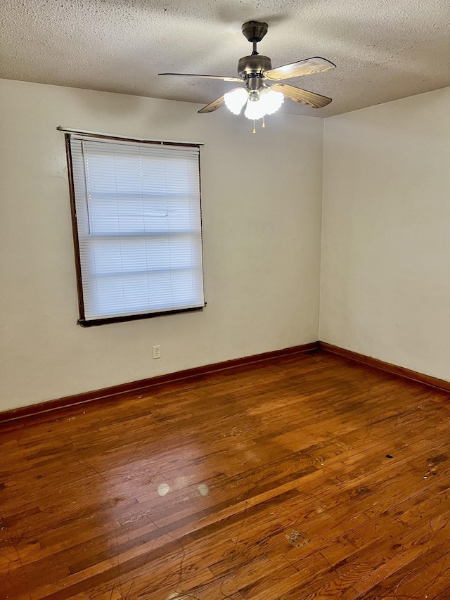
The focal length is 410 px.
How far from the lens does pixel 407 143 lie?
3611 millimetres

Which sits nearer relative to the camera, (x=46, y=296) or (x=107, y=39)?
(x=107, y=39)

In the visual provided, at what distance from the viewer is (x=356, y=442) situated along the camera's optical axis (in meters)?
2.75

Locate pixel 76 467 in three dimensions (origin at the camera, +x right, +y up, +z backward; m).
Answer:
(-0.93, -1.05, -2.54)

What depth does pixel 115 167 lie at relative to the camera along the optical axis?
3.32 m

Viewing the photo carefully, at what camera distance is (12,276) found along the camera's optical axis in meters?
3.07

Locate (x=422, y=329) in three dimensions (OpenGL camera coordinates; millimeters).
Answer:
(1797, -268, -3682)

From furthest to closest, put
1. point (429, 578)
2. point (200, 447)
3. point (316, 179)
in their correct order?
point (316, 179) > point (200, 447) > point (429, 578)

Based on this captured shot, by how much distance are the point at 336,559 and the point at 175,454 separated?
3.93 ft

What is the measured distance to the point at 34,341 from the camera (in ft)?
10.5

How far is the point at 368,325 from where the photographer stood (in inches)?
165

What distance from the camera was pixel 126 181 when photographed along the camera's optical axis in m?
3.37

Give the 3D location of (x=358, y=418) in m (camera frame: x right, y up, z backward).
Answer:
(1.02, -0.91, -3.10)

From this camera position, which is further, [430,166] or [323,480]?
[430,166]

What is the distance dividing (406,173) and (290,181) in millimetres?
1131

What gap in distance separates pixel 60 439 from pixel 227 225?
235 centimetres

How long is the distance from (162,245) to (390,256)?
2164mm

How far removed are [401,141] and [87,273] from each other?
3.00 meters

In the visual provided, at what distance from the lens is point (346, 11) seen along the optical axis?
80.0 inches

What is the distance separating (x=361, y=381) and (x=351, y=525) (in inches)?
77.3

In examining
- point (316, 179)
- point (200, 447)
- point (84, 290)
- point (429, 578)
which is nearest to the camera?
point (429, 578)

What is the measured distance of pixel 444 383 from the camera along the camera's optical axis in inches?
139
